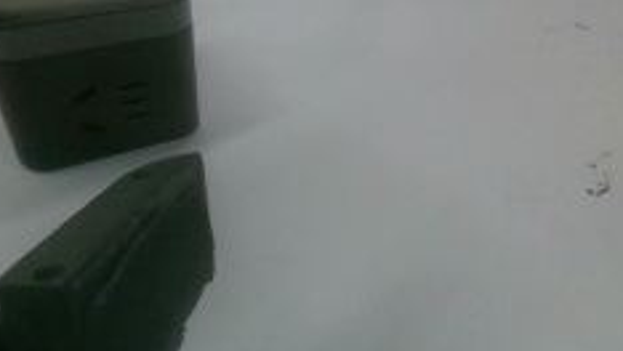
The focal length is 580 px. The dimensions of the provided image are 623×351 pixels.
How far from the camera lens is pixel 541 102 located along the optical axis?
9.93 inches

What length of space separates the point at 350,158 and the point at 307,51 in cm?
7.0

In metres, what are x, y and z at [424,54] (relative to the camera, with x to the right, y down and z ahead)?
(0.055, -0.058, 0.272)

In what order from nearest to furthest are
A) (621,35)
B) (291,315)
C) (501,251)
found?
(291,315), (501,251), (621,35)

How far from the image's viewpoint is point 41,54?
6.86 inches

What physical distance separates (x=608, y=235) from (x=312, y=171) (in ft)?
0.36

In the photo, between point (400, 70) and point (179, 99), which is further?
point (400, 70)

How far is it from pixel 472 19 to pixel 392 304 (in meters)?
0.18

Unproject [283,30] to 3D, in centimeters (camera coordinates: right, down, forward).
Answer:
(-1.3, -6.9, 27.6)

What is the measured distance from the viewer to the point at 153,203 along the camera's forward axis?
0.234 ft

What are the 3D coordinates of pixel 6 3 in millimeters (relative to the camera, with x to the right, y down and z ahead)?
(-83, -48, 170)

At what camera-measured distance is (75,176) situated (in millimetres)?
204

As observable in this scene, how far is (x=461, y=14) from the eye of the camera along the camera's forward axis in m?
0.30

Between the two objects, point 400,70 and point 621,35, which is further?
point 621,35

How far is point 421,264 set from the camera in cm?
18.7

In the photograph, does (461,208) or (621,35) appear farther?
(621,35)

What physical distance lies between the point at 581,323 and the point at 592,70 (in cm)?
15.2

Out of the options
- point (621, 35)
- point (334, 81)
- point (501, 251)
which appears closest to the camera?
point (501, 251)

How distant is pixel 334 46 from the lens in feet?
0.89

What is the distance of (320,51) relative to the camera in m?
0.27

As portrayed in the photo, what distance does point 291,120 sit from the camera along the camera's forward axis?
0.23 meters

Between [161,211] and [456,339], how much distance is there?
0.403 ft

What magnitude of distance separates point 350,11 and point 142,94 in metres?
0.13
